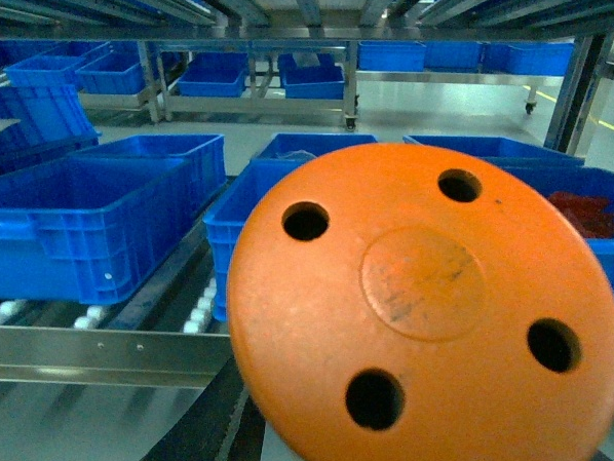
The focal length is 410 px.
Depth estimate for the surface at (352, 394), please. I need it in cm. Maybe 7.0 cm.
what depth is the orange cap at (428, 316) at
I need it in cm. Its depth is about 7.2 cm.
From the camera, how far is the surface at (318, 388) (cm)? Roughly 6.8 cm from the viewpoint.
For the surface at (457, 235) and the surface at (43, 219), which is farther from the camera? The surface at (43, 219) sits farther back.
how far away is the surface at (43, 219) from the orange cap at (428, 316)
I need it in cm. Around 67.7 cm, point to point.
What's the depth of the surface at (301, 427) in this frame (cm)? Its depth is about 6.5 cm.
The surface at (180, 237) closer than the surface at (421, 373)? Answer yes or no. no
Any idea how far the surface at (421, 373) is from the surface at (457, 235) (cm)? Just about 2.8 cm.
